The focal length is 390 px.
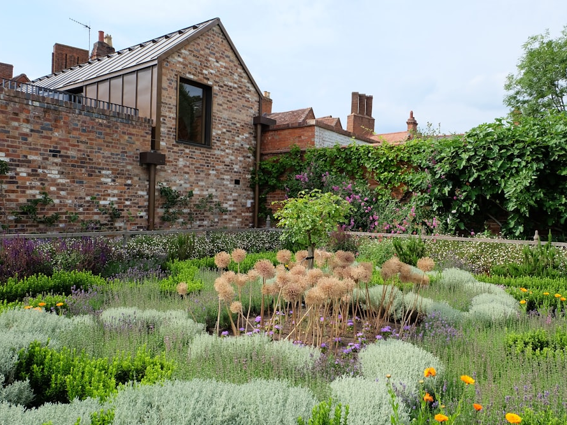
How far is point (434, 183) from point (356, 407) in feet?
25.1

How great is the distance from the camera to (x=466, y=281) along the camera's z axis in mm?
5521

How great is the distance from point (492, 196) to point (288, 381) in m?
7.64

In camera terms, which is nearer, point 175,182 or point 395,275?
point 395,275

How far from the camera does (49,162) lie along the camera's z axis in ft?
27.0

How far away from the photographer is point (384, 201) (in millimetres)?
9957

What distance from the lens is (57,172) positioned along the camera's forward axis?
8.34 metres

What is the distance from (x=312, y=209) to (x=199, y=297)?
1.97 metres

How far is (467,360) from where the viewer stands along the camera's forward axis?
2.81 meters

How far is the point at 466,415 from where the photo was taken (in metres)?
2.09

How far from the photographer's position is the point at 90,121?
8.79 m

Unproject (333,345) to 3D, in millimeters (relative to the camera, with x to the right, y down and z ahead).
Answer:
(451, 1203, 3546)

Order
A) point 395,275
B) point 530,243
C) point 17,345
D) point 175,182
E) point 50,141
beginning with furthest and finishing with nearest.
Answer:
point 175,182, point 50,141, point 530,243, point 395,275, point 17,345

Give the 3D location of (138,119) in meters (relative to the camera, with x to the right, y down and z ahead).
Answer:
(-3.48, -2.24, 9.57)

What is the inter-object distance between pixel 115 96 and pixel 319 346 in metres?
10.0

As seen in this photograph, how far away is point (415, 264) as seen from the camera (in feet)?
22.2

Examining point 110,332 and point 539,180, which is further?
point 539,180

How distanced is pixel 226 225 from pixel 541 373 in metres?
9.56

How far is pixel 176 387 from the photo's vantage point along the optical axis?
2.02 m

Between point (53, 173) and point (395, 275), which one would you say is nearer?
point (395, 275)

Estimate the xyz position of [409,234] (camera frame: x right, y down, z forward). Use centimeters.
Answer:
(261, 46, 804)

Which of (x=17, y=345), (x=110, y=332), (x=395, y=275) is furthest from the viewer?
(x=395, y=275)

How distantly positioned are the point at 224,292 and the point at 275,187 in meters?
8.92
